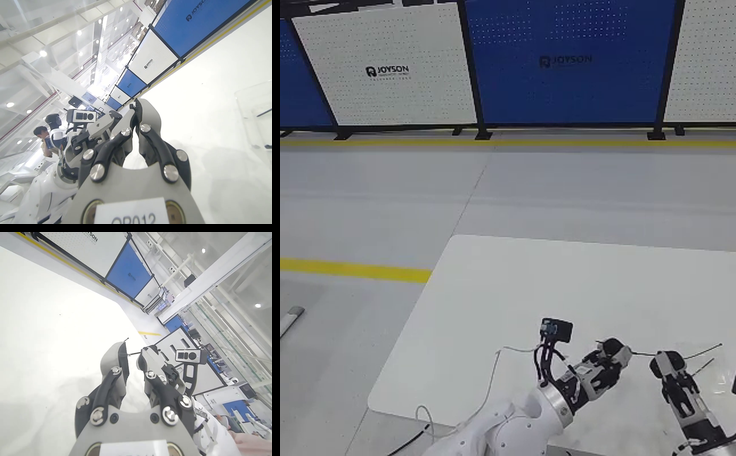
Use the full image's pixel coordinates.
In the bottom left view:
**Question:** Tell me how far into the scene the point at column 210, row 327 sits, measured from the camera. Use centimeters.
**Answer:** 343.8 centimeters from the camera.

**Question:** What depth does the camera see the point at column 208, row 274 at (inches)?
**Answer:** It's about 90.7 inches away.

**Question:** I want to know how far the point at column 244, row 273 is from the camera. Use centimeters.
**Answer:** 250.7 centimeters or so.

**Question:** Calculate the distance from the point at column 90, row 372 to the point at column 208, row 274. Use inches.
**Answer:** I'd say 132.6 inches.

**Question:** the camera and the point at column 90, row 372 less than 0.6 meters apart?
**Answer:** Yes.

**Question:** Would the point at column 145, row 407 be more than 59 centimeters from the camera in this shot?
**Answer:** No.

